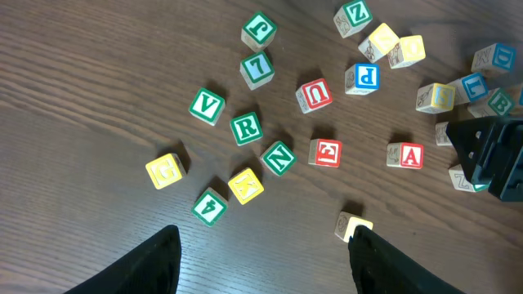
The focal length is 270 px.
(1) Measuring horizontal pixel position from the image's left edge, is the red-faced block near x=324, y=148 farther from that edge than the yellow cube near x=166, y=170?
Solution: Yes.
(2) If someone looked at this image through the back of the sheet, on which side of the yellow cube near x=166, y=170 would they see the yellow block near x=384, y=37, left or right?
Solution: Left.
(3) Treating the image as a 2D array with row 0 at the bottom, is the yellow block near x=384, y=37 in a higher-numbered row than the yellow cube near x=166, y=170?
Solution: Yes.
